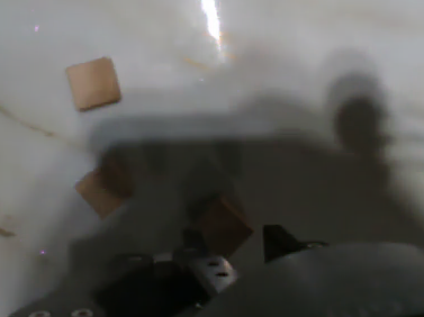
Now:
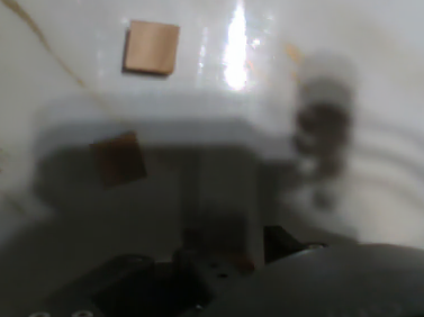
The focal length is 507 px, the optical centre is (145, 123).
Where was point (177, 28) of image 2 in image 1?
[108, 59]
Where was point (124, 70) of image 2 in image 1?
[81, 110]
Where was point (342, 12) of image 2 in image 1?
out of view
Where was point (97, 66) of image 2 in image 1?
[57, 116]
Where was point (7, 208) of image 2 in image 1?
[33, 263]
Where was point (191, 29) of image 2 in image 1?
[124, 51]
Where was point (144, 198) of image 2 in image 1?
[143, 210]
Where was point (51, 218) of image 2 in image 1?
[72, 258]
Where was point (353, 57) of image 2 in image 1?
[274, 18]
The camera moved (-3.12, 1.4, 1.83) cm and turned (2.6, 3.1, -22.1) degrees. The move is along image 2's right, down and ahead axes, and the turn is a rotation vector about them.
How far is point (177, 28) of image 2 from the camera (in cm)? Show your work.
In image 1: (108, 59)
Lens distortion: small
Without the rotation = (108, 59) rotated by (-2.6, -3.1, 22.1) degrees = (104, 67)
Shift in x = 104 - 177 = -73 px
Pixels from centre = 104 - 145 = -41 px
Depth = (focal length · move right - pixels from centre · move ahead) / shift = (507 · (-3.12) - (-41) · 1.83) / (-73) = (-1581.84 - (-75.03)) / (-73) = -1506.81 / (-73) = 20.6 cm
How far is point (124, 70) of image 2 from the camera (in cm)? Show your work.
In image 1: (81, 110)
Lens distortion: small
Without the rotation = (81, 110) rotated by (-2.6, -3.1, 22.1) degrees = (59, 104)
Shift in x = 59 - 124 = -65 px
Pixels from centre = 59 - 145 = -86 px
Depth = (focal length · move right - pixels from centre · move ahead) / shift = (507 · (-3.12) - (-86) · 1.83) / (-65) = (-1581.84 - (-157.38)) / (-65) = -1424.46 / (-65) = 21.9 cm
